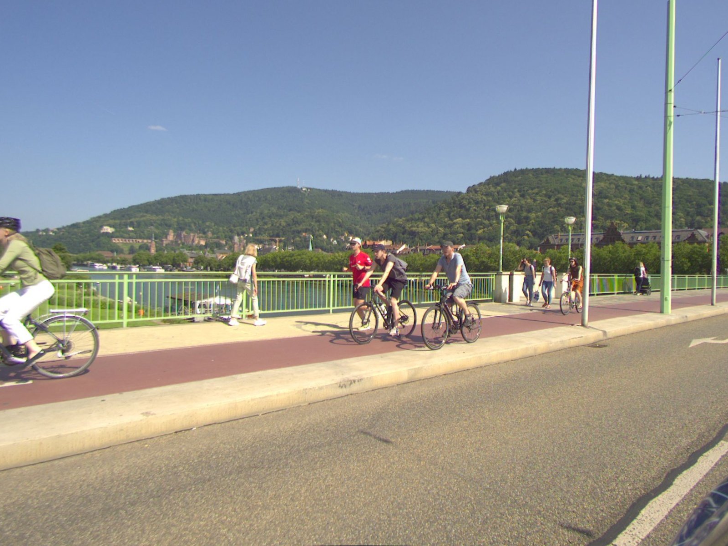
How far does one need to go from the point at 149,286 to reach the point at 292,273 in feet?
10.7

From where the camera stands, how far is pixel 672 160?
580 inches

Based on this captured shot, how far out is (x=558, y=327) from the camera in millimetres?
10262

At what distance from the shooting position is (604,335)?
33.5 ft

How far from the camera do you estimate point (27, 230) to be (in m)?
4.87

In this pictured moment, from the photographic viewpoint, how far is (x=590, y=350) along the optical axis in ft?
28.4

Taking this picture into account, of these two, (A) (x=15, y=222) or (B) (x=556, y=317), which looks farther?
(B) (x=556, y=317)

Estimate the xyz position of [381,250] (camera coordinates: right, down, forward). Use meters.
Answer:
(0.31, -0.39, 7.99)

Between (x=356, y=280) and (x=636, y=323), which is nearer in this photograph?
(x=356, y=280)

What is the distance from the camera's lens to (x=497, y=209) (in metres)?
16.9

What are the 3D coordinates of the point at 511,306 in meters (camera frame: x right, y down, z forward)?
(4.76, 1.06, 14.64)

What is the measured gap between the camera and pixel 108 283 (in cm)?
845

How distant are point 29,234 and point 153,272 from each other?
4.21 metres

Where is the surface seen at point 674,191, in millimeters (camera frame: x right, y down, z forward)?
(10105, -2548, 14750)

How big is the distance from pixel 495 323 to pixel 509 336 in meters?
1.84

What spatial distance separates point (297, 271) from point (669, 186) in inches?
492

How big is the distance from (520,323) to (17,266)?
9.64 m

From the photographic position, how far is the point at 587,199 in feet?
35.7

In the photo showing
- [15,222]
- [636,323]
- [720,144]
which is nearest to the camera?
[15,222]

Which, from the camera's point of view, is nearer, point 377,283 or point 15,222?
point 15,222

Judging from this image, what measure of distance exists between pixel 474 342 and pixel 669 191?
11.1m

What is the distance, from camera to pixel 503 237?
16.7m

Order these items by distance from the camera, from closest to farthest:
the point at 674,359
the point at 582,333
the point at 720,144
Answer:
the point at 674,359, the point at 582,333, the point at 720,144
